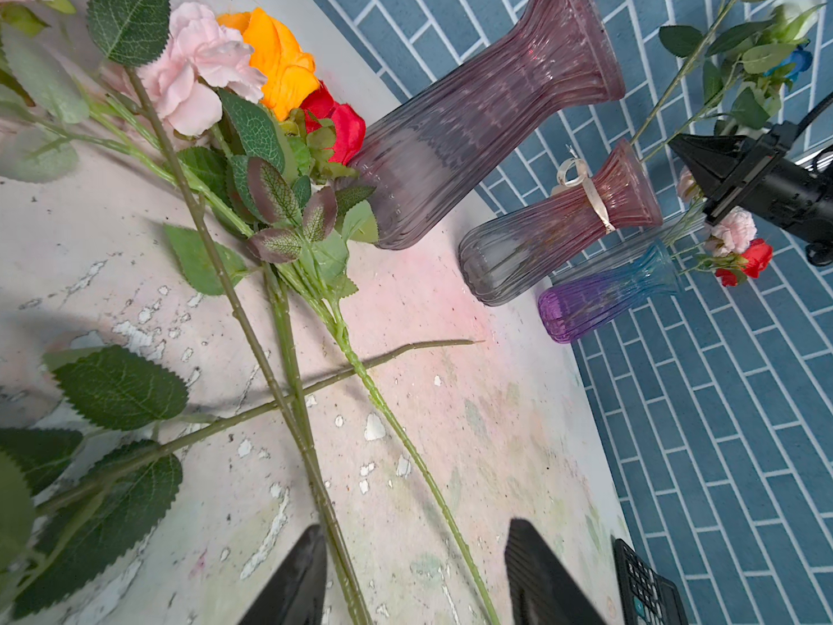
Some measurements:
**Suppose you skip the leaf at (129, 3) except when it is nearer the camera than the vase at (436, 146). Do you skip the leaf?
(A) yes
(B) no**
(B) no

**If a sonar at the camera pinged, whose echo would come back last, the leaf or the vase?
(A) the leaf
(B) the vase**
(B) the vase

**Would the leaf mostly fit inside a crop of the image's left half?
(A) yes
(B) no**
(A) yes

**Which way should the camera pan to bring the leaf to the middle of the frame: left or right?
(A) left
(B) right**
(A) left

